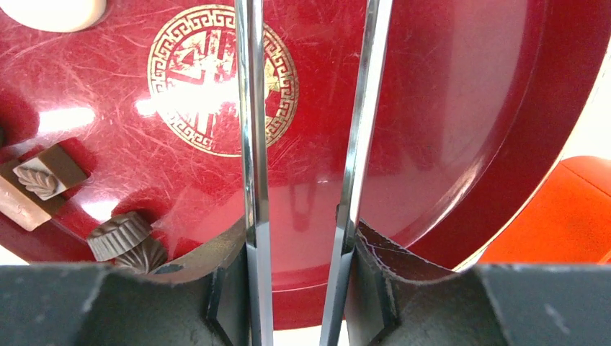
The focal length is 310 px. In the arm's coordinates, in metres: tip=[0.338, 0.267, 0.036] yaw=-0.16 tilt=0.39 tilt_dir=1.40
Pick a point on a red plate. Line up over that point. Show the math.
Red plate: pixel (446, 108)
Spot straight below the gripper: (300, 184)
Gap right in the picture ≈ 0.070 m
Gap up in the picture ≈ 0.043 m
Picture right, in the arm's axes = (cos(yaw), sin(yaw)) = (cos(-0.16), sin(-0.16)) = (0.987, -0.159)
Picture up, in the arm's axes = (-sin(yaw), cos(yaw)) = (0.159, 0.987)
Move = gap right × picture right + gap up × picture up = 0.070 × (0.987, -0.159) + 0.043 × (0.159, 0.987) = (0.076, 0.031) m
Goal = tip + move = (0.338, 0.267) + (0.076, 0.031) = (0.414, 0.298) m
Distance to move = √(0.076² + 0.031²) = 0.082 m
Lined up before moving (within 0.02 m)? 0.082 ≥ 0.02, so no
